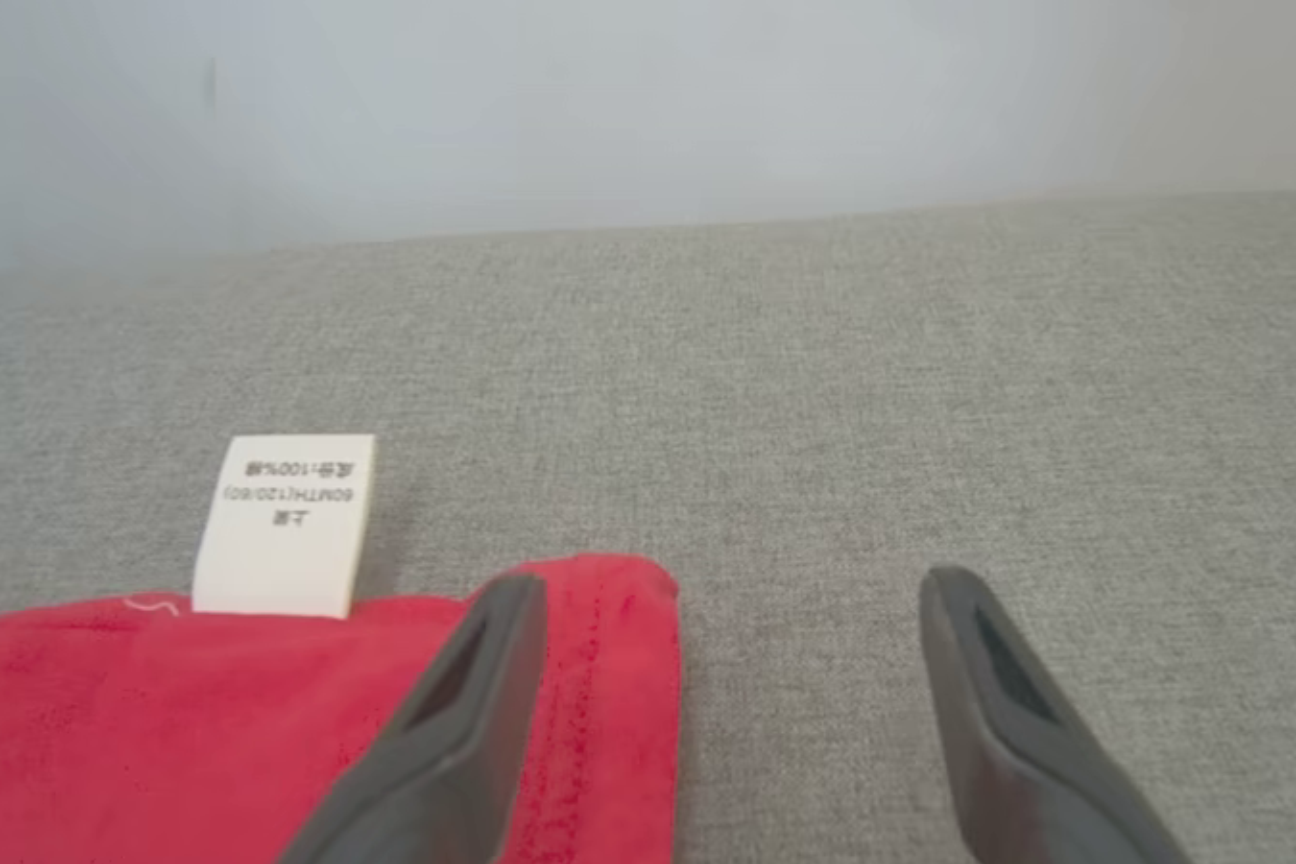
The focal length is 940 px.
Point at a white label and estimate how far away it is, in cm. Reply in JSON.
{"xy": [285, 525], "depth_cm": 15.8}
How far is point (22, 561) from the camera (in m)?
0.175
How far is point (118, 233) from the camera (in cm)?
40.3
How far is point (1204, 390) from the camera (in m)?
0.209
